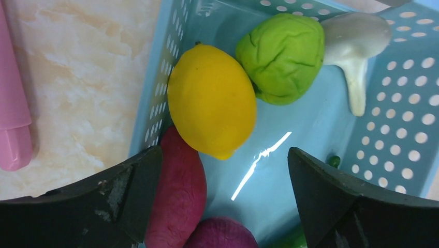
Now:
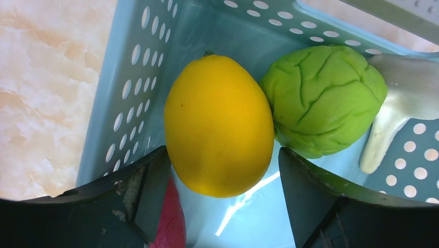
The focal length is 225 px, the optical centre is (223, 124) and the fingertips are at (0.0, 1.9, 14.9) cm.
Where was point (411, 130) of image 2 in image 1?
[385, 68]
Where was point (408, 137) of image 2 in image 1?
[383, 74]
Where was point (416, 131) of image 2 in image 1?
[390, 68]
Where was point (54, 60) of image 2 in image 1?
[97, 38]
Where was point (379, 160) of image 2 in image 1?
[363, 101]
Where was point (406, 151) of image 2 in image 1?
[383, 85]
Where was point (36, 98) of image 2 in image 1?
[82, 69]
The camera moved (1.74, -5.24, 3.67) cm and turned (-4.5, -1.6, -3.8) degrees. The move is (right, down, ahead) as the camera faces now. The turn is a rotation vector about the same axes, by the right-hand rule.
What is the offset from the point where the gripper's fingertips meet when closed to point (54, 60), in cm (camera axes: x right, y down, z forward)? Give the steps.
Same point in image 1: (97, 38)
Lens distortion: small
Corrected for the turn = (97, 38) rotated by (4.5, 1.6, 3.8) degrees = (108, 10)
Disparity in x = 108 − 54 = 54 px
Pixels from centre = 108 − 223 = -115 px
Depth = (focal length × move right − pixels from centre × move ahead) ÷ disparity = (225 × 1.74 − (-115) × 3.67) ÷ 54 = (391.5 − (-422.05)) ÷ 54 = 813.55 ÷ 54 = 15.1 cm
Right of the camera ≈ -11.5 cm
Down from the camera ≈ -4.3 cm
From the fingertips = (right, down, depth) − fingertips = (-11.5, -4.3, 15.1) − (0.0, 1.9, 14.9) = (-11.5, -6.2, 0.2) cm
Is that point where the fingertips would close? no
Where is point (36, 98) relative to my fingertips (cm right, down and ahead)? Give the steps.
Same point in image 1: (82, 69)
Lens distortion: small
Corrected for the turn = (82, 69) rotated by (4.5, 1.6, 3.8) degrees = (92, 42)
Disparity in x = 92 − 36 = 56 px
Pixels from centre = 92 − 223 = -131 px
Depth = (focal length × move right − pixels from centre × move ahead) ÷ disparity = (225 × 1.74 − (-131) × 3.67) ÷ 56 = (391.5 − (-480.77)) ÷ 56 = 872.27 ÷ 56 = 15.6 cm
Right of the camera ≈ -13.2 cm
Down from the camera ≈ -1.8 cm
From the fingertips = (right, down, depth) − fingertips = (-13.2, -1.8, 15.6) − (0.0, 1.9, 14.9) = (-13.2, -3.7, 0.7) cm
Is that point where the fingertips would close? no
